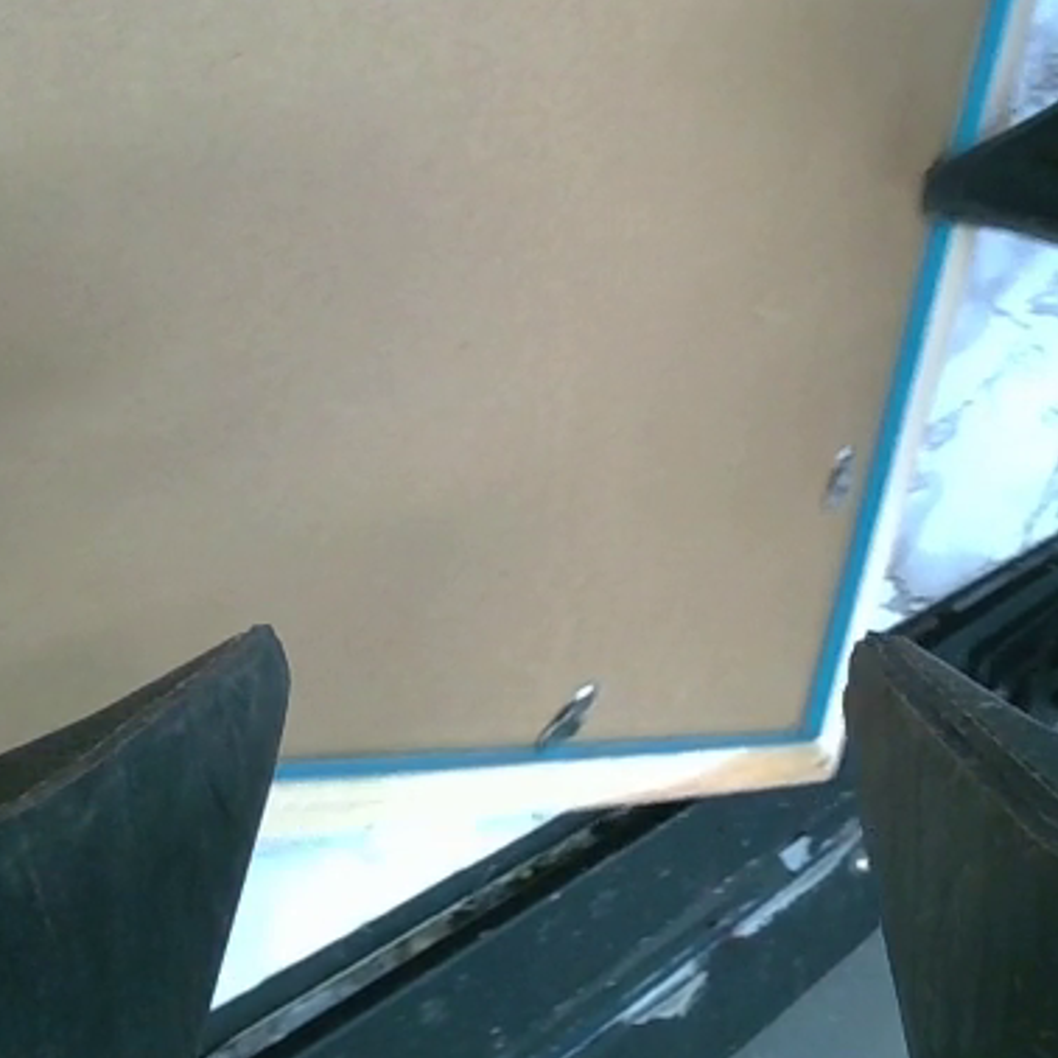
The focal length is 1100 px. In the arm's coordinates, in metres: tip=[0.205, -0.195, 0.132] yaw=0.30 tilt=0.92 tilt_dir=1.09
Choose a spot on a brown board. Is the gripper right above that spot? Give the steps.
Brown board: at (382, 247)
Spot straight below the gripper: (212, 505)
Error right in the picture ≈ 0.043 m
Error up in the picture ≈ 0.053 m
Picture right, in the arm's axes = (cos(yaw), sin(yaw)) = (cos(0.30), sin(0.30)) = (0.955, 0.296)
Picture up, in the arm's axes = (-sin(yaw), cos(yaw)) = (-0.296, 0.955)
Move = error right * picture right + error up * picture up = 0.043 * (0.955, 0.296) + 0.053 * (-0.296, 0.955) = (0.025, 0.063) m
Goal = tip + move = (0.205, -0.195) + (0.025, 0.063) = (0.230, -0.132) m
Distance to move = sqrt(0.025^2 + 0.063^2) = 0.068 m
Lined up (within 0.02 m)? 0.068 >= 0.02, so no
